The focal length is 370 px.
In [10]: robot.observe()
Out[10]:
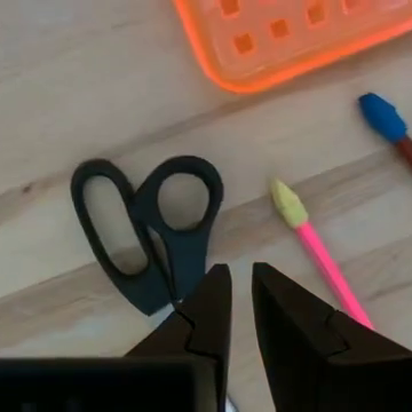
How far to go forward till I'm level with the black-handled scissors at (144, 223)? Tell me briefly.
6.8 centimeters from the fingertips.
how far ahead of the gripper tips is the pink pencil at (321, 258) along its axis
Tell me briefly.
Roughly 7.3 centimeters.
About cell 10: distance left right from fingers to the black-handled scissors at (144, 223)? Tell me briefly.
About 3.9 centimeters to the left, I think.
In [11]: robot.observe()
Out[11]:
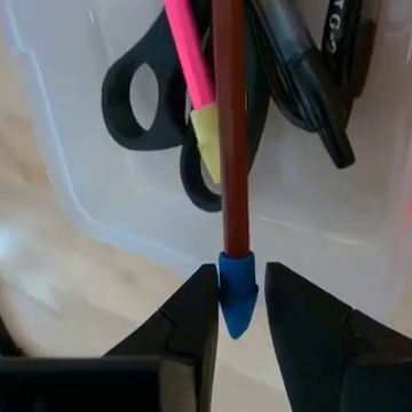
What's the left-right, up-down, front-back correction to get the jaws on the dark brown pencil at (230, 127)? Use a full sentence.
Move 0.4 centimeters to the left, 4.4 centimeters up and 0.9 centimeters back.
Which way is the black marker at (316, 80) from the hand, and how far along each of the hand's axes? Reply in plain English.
Estimate: 1.7 centimeters to the right, 5.4 centimeters up and 0.3 centimeters back.
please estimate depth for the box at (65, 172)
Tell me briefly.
21.1 centimeters.
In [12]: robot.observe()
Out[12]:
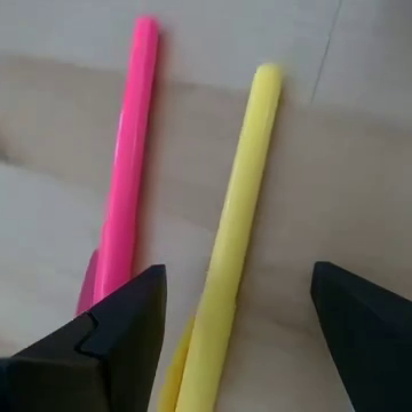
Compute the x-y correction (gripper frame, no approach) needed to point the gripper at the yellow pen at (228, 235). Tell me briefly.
0.3 centimeters to the left and 1.1 centimeters up, roughly.
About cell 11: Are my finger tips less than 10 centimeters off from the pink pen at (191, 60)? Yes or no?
Yes
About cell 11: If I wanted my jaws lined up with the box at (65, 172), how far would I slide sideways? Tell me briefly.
Approximately 9.0 centimeters to the left.
